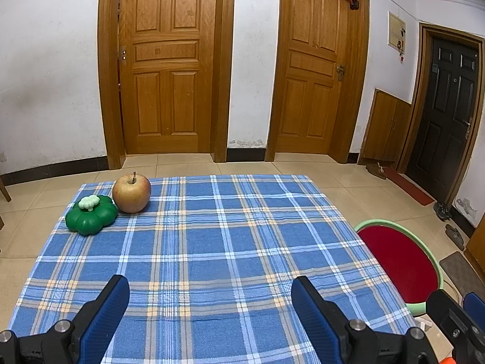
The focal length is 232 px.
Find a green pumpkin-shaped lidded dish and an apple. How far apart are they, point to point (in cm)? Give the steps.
Green pumpkin-shaped lidded dish: at (91, 215), depth ≈ 33.9 cm
Apple: at (131, 193), depth ≈ 36.1 cm
Gap in the image plane ≈ 7.4 cm
Depth gap = 36.1 - 33.9 = 2.2 cm
Distance = √(gap in the image plane² + depth gap²) = √(7.4² + 2.2²) = 7.7 cm
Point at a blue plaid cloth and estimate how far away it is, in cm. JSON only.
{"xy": [207, 260], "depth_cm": 31.0}
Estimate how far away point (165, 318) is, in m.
0.234
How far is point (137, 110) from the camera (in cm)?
177.3
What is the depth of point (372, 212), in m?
1.416
